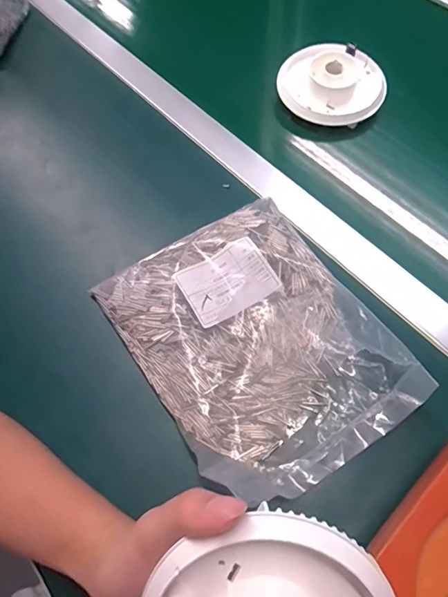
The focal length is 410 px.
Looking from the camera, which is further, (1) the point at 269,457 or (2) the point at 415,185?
(2) the point at 415,185

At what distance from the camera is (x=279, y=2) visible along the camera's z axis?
3.079ft

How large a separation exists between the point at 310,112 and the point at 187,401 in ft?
1.219

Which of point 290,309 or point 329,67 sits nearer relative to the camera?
point 290,309

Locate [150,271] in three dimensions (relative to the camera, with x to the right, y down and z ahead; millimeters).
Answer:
(-68, -25, 380)

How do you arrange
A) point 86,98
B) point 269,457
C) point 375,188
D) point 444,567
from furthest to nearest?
point 86,98 → point 375,188 → point 269,457 → point 444,567

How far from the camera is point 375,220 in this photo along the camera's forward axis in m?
0.420

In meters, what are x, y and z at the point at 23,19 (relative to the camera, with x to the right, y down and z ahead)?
(-0.320, -0.445, 0.656)

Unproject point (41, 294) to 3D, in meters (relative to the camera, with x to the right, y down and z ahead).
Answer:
(-0.288, -0.006, 0.651)

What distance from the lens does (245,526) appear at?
191mm

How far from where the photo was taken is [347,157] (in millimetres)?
468

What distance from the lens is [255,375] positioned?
344 millimetres

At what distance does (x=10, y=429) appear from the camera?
29.6cm

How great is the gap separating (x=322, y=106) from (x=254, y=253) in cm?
24.7

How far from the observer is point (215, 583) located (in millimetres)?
203

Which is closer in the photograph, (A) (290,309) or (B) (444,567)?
(B) (444,567)

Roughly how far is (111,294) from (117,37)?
35.71 inches

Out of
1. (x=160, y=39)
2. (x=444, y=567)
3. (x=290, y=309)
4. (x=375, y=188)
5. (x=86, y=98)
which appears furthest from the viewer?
(x=160, y=39)

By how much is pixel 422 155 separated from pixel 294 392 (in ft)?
1.078

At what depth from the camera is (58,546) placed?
0.254 meters

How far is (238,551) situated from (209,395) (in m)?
0.142

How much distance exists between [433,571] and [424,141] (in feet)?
1.452

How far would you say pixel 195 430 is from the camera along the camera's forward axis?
12.94 inches
